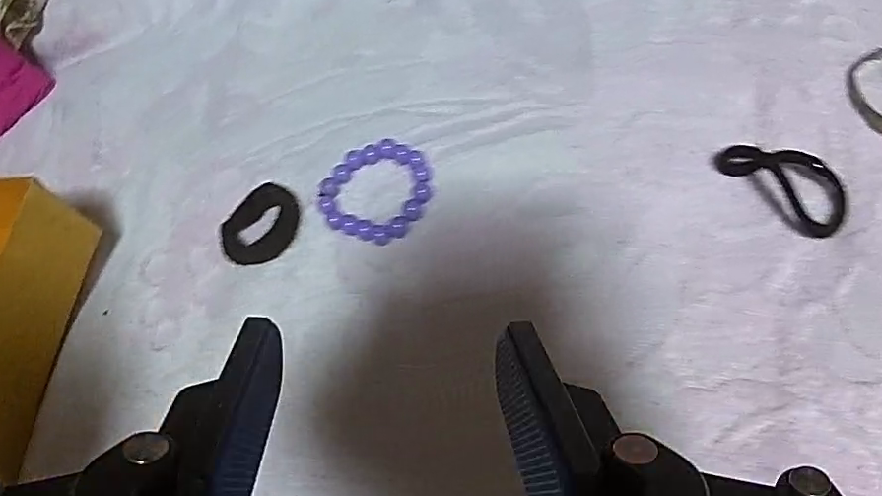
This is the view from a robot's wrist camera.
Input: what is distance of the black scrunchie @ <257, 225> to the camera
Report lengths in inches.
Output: Somewhere near 12.6 in.
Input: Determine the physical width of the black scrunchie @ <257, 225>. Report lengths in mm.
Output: About 49 mm across.
